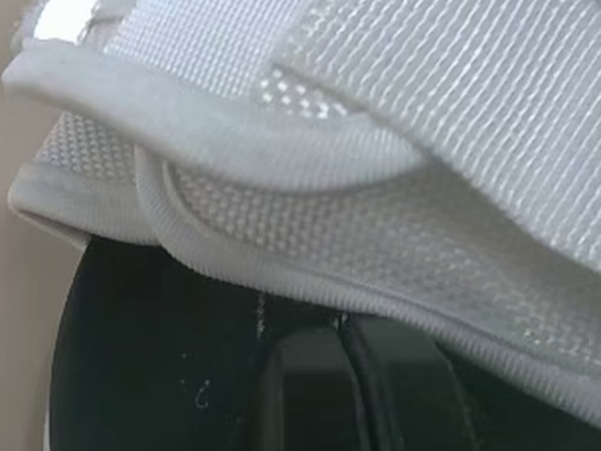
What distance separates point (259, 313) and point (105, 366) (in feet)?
0.072

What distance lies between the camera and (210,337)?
10.2cm

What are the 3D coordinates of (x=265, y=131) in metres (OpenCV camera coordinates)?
(-0.004, -0.010, 0.086)

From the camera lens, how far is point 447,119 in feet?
0.268

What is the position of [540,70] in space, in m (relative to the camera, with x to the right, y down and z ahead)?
(0.024, -0.015, 0.081)

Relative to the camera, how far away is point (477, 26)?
83mm

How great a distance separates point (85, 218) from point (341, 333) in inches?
1.84

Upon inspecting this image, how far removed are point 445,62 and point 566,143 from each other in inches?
0.58

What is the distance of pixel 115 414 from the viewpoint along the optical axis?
0.320 feet

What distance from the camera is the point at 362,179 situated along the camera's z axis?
3.31 inches

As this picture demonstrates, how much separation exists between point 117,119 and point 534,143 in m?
0.045

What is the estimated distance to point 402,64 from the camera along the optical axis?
0.083 m

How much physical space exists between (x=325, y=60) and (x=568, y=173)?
0.028 meters

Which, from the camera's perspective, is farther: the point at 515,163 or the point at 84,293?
the point at 84,293

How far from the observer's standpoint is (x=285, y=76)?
87mm

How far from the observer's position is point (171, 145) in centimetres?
8.8

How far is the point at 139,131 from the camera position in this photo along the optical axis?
8.8 centimetres

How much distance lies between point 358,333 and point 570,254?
0.076 ft

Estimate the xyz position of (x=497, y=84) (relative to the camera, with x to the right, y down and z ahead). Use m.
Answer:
(0.020, -0.014, 0.082)
